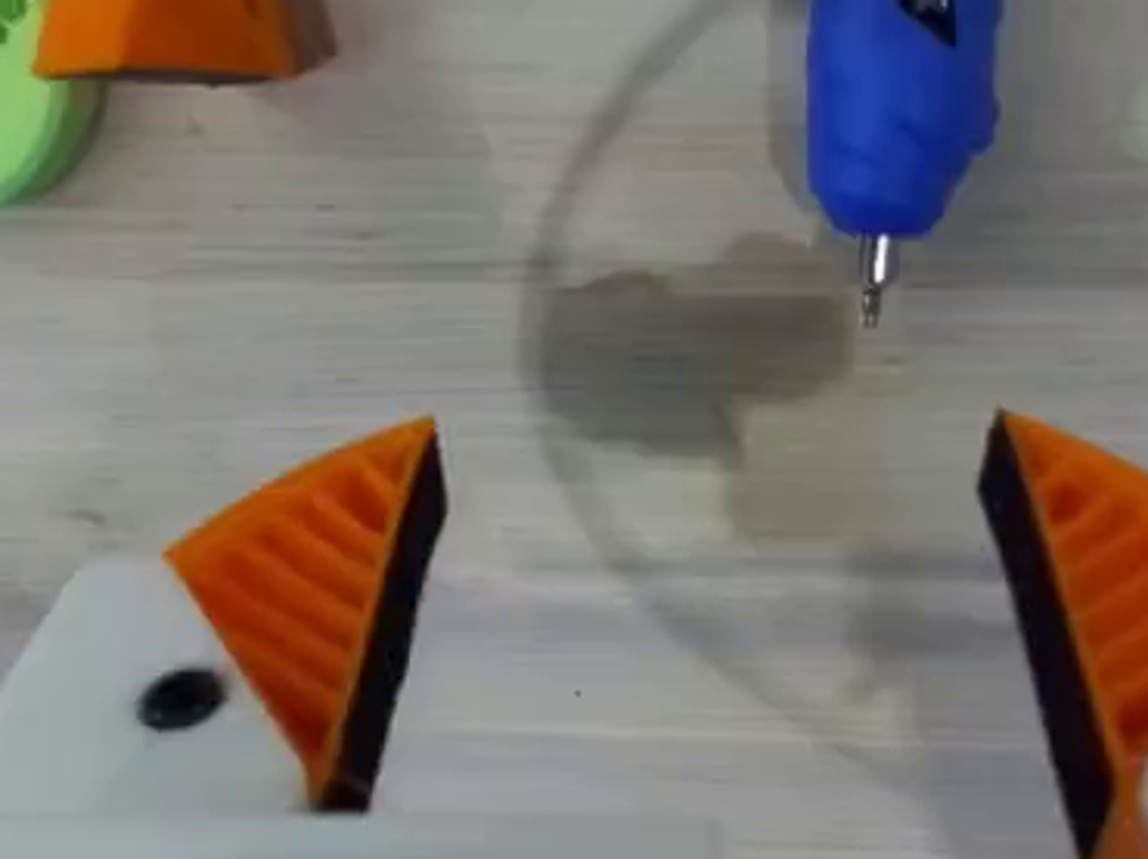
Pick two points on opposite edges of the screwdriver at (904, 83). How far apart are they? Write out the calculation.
Physical size ≈ 4.5 cm
Edge pixels: (808, 74), (993, 92)
Size in pixels = √((993 − 808)² + (92 − 74)²) = 186 px
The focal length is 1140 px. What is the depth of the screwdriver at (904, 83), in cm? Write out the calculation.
Depth = focal length × physical size / size in pixels = 1140 × 4.5 / 186 = 27.6 cm
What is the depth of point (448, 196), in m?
0.323
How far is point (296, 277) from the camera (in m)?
0.332
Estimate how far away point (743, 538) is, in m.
0.343
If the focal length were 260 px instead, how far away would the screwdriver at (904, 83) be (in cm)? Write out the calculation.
Depth = focal length × physical size / size in pixels = 260 × 4.5 / 186 = 6.3 cm
